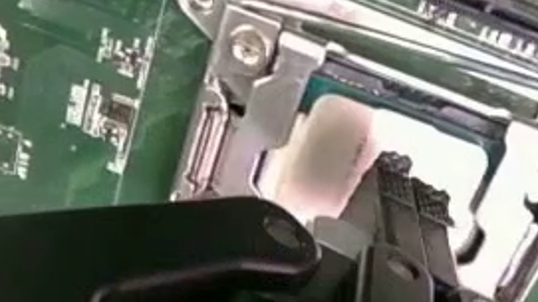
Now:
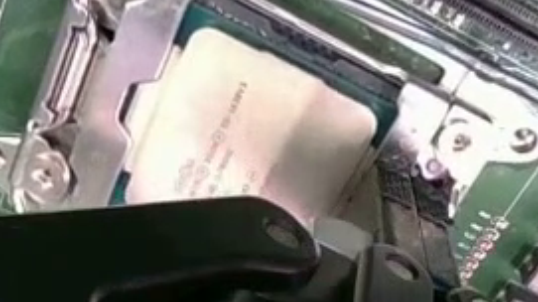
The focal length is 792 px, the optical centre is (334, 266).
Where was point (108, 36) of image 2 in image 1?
[238, 112]
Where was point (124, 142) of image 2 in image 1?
hidden
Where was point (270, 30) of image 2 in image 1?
[382, 88]
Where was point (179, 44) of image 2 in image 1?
[303, 111]
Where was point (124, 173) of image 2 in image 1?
hidden
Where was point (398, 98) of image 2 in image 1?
[504, 135]
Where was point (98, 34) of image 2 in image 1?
[229, 111]
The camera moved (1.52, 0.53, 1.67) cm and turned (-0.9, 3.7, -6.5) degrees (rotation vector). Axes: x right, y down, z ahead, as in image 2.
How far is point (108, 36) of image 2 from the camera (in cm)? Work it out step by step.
In image 1: (238, 112)
Lens distortion: small
With the camera's turn undone = (238, 112) rotated by (0.9, -3.7, 6.5) degrees = (204, 85)
Parallax in x = 204 - 108 = 96 px
Pixels from centre = 204 - 334 = -130 px
Depth = (focal length × move right - pixels from centre × move ahead) / parallax = (792 × 1.52 - (-130) × 1.67) / 96 = (1203.84 - (-217.1)) / 96 = 1420.94 / 96 = 14.8 cm
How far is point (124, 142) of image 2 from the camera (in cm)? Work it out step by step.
In image 1: hidden, so can't triangulate
Depth by eye ≈ 15.4 cm
